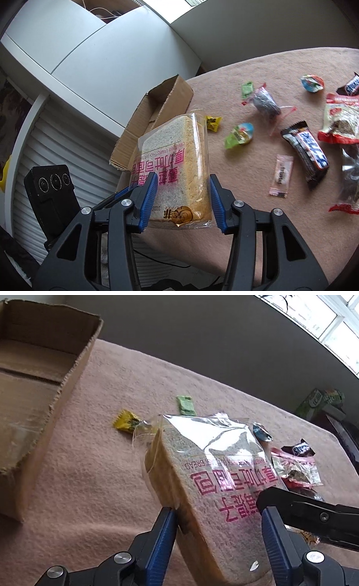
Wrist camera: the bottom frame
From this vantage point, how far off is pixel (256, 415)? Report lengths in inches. 16.4
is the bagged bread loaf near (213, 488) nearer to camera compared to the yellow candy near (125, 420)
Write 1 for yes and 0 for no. 1
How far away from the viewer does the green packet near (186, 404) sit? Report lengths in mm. 328
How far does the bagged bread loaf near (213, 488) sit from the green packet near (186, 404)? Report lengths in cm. 23.0
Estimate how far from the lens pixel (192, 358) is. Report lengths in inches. 33.3
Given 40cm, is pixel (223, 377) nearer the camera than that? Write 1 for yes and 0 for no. 0
